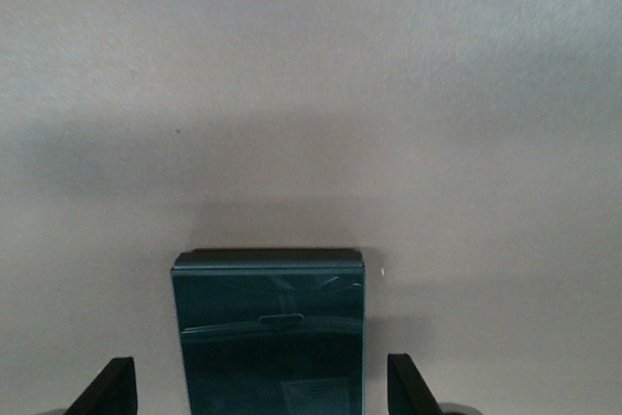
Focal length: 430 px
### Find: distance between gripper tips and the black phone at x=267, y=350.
0.008 metres

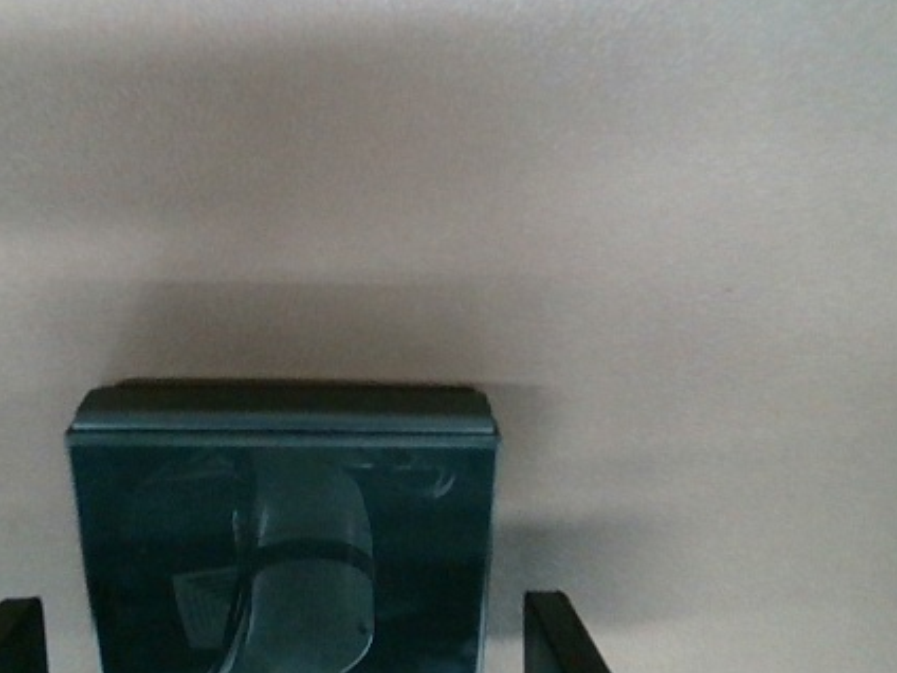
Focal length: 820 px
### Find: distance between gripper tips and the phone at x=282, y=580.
0.027 metres

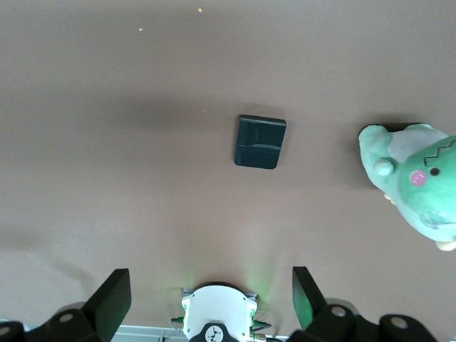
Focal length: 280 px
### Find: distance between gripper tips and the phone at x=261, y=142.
0.296 metres

